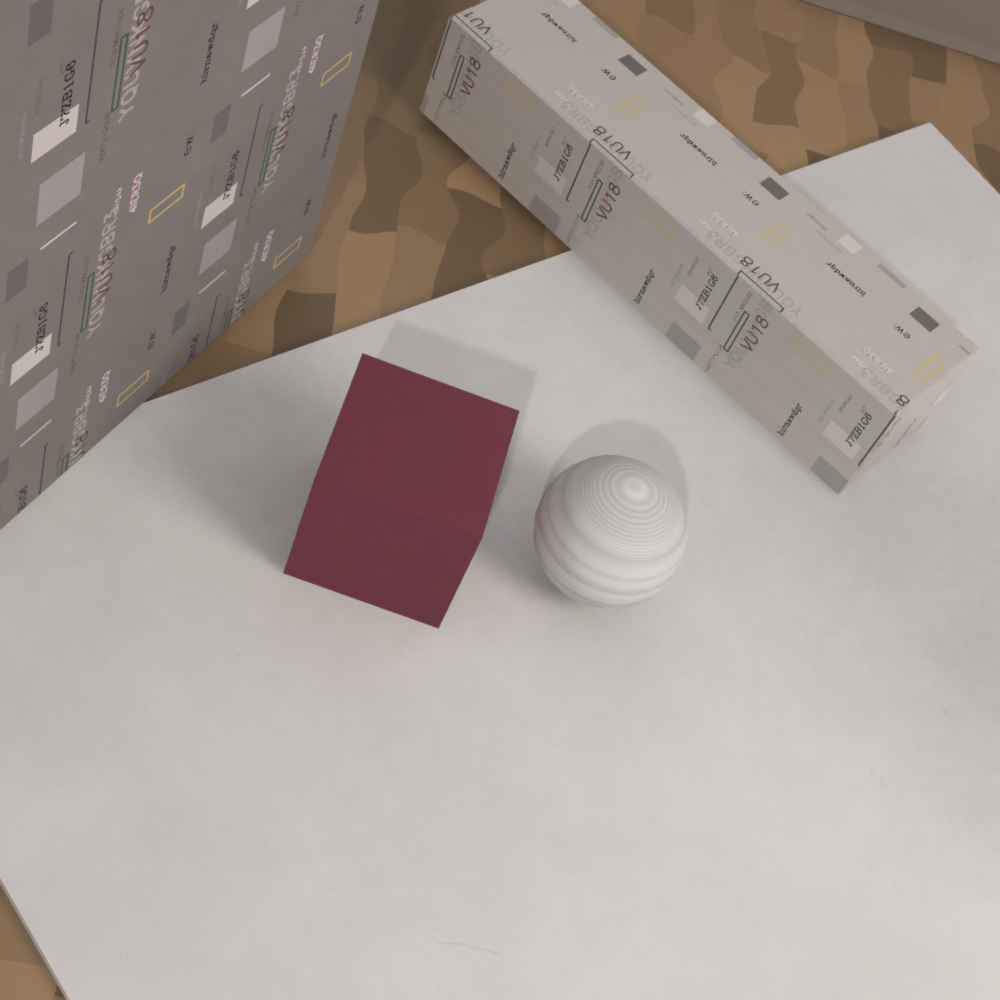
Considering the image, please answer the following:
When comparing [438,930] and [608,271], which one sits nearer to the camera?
[438,930]

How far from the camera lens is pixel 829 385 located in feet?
1.744

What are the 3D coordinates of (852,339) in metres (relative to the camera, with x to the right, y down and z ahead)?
(0.107, -0.049, 0.532)

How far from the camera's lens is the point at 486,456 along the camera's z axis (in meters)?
0.463

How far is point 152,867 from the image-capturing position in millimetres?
420

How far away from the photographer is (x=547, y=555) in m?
0.480

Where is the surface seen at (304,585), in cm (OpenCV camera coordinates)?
(-5.3, 2.3, 47.8)

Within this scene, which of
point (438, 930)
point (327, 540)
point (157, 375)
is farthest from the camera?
point (157, 375)

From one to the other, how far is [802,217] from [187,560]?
0.226 metres

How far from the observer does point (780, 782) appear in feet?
1.588

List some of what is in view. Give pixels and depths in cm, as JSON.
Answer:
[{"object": "cube", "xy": [402, 491], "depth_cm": 44.8}]

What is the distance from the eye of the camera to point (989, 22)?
0.699m

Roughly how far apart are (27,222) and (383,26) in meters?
0.285

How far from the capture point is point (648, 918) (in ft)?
1.473

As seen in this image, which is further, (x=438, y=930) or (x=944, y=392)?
(x=944, y=392)

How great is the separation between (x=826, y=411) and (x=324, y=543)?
0.168 m

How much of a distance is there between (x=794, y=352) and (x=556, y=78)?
0.119 metres

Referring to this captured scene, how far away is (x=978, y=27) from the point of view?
0.702 m
